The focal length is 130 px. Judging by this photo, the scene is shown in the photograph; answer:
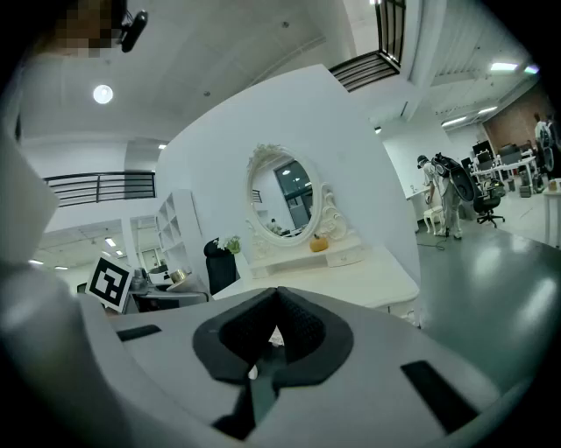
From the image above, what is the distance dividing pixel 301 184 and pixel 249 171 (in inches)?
14.95

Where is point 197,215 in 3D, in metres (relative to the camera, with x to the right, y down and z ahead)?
(-1.006, -0.077, 1.448)

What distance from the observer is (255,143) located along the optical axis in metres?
0.93

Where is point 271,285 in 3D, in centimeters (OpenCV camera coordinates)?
(-5.0, 33.3, 65.2)

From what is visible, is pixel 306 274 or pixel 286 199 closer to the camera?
pixel 306 274

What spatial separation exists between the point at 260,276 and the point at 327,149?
2.906 ft

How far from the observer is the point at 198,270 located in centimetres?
130.9

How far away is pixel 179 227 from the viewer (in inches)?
50.46

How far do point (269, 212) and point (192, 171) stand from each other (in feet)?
4.20

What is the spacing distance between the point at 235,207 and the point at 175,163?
1.62 meters

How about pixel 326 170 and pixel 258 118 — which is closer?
pixel 326 170

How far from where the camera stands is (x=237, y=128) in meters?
1.01

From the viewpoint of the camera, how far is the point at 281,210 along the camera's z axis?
2.917 ft

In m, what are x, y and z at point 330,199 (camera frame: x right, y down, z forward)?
(0.272, -0.121, 0.688)

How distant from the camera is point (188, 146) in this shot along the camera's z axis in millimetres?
1482

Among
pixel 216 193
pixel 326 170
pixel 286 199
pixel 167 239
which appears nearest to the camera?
pixel 326 170

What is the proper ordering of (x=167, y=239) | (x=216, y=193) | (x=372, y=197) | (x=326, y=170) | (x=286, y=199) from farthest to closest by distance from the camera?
(x=167, y=239)
(x=216, y=193)
(x=286, y=199)
(x=326, y=170)
(x=372, y=197)

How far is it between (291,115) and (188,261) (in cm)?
179.9

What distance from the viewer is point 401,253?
21.93 inches

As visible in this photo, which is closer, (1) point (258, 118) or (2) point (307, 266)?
(2) point (307, 266)

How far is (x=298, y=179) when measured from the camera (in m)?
0.80

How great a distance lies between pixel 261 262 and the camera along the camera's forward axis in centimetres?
87.2

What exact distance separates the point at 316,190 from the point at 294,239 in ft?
1.04
